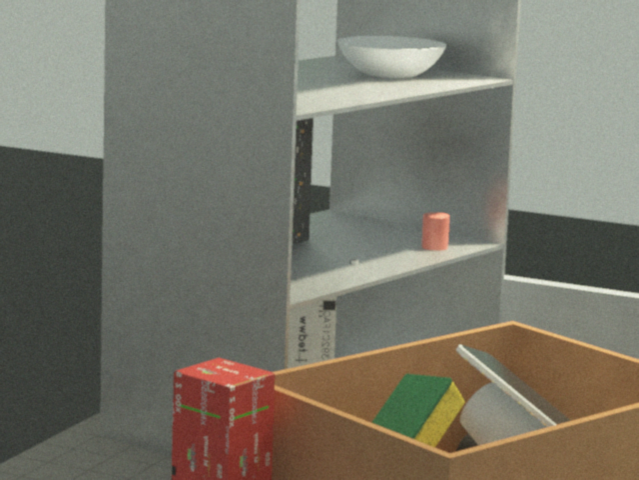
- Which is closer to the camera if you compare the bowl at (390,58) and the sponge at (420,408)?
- the sponge
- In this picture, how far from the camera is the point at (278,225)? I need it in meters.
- about 2.07 m
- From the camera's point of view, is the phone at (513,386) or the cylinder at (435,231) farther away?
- the cylinder
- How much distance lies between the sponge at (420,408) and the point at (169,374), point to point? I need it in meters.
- about 0.44 m
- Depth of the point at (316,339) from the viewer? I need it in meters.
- about 2.31 m
